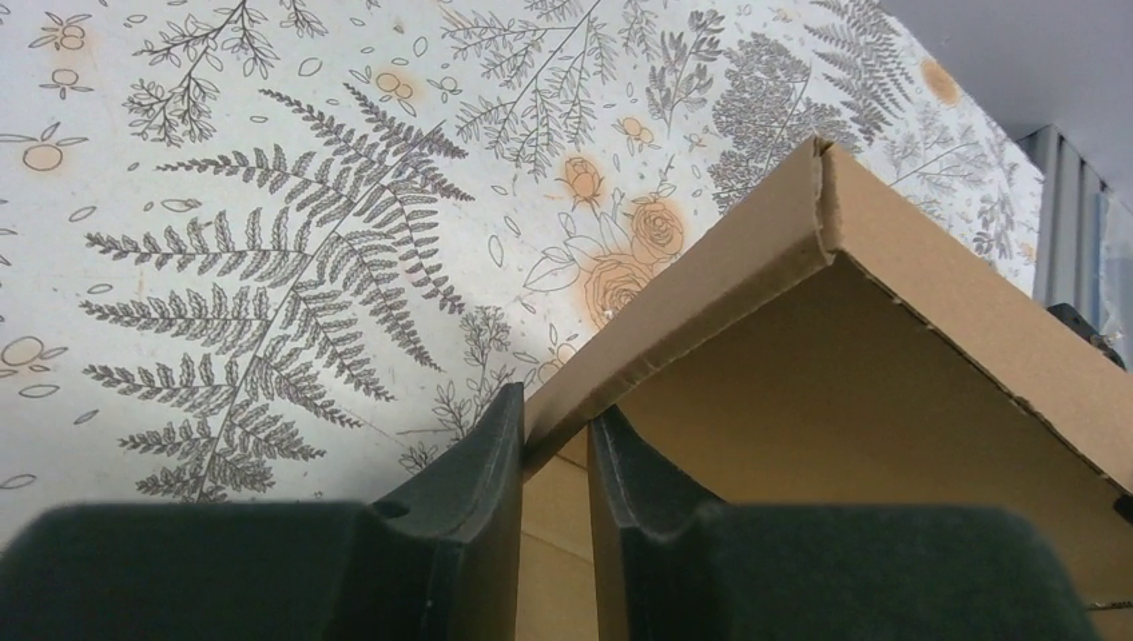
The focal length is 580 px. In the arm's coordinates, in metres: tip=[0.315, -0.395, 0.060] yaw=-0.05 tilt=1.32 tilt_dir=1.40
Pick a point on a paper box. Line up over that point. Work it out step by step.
Paper box: at (827, 363)
Going straight down, the gripper lands at: (560, 398)
Offset right in the picture ≈ 0.054 m
Offset up in the picture ≈ 0.005 m
Picture right, in the arm's axes = (cos(yaw), sin(yaw)) = (cos(-0.05), sin(-0.05)) = (0.999, -0.050)
Picture up, in the arm's axes = (-sin(yaw), cos(yaw)) = (0.050, 0.999)
Move = offset right × picture right + offset up × picture up = 0.054 × (0.999, -0.050) + 0.005 × (0.050, 0.999) = (0.054, 0.002) m
Goal = tip + move = (0.315, -0.395) + (0.054, 0.002) = (0.369, -0.393) m
Distance to move = √(0.054² + 0.002²) = 0.054 m
Already lined up (within 0.02 m)? 0.054 ≥ 0.02, so no
